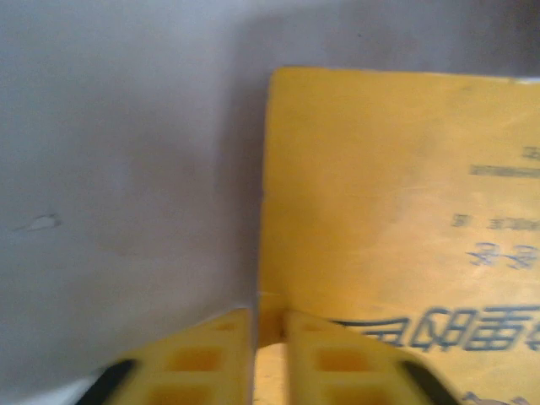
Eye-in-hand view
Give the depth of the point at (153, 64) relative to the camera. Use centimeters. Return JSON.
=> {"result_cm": 6.6}
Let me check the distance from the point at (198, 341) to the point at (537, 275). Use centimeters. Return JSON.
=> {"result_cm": 9.9}
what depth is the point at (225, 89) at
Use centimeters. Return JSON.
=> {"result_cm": 7.5}
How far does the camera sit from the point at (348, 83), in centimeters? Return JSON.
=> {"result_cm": 7.3}
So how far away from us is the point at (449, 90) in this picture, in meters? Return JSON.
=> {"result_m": 0.076}
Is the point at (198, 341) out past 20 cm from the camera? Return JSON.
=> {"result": false}
